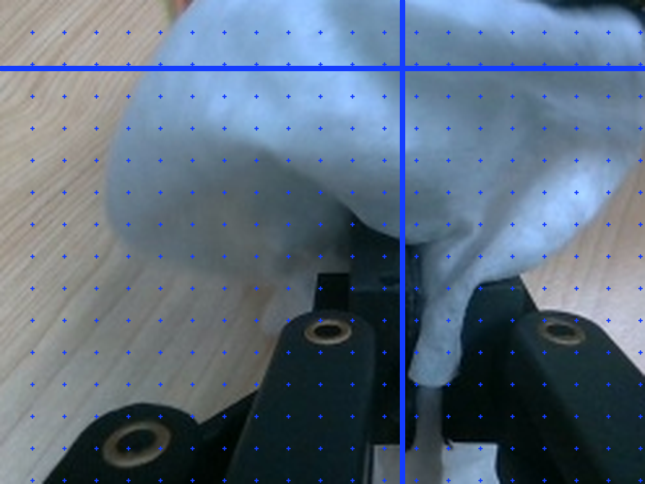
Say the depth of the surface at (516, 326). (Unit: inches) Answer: 2.9 in
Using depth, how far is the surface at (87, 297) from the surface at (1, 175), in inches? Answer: 1.8 in
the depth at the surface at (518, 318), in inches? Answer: 3.1 in
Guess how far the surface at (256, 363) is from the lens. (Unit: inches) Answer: 5.3 in
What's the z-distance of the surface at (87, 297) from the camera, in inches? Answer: 5.6 in
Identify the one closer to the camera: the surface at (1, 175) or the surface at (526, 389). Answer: The surface at (526, 389)
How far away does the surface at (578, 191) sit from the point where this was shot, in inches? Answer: 3.0 in
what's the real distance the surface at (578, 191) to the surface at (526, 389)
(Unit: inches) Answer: 1.1 in
